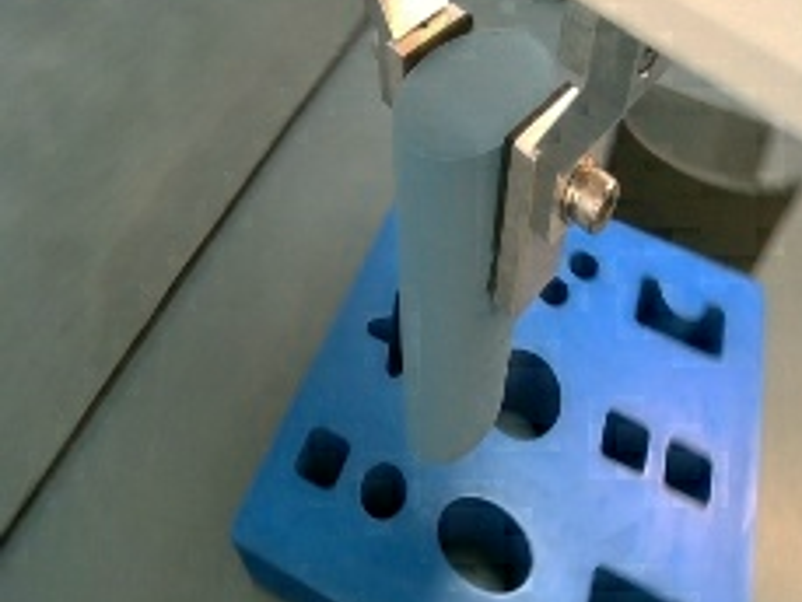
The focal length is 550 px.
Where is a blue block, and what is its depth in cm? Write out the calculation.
Position in the image: (576, 579)
Endpoints: (255, 488), (752, 510)
Size in the image = sqrt((752 - 255)**2 + (510 - 488)**2) = 497 px
Physical size ~ 24.1 cm
Distance = focal length * physical size / size in the image = 550 * 24.1 / 497 = 26.7 cm
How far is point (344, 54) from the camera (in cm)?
50.2
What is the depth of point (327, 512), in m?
0.26
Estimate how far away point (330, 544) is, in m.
0.25
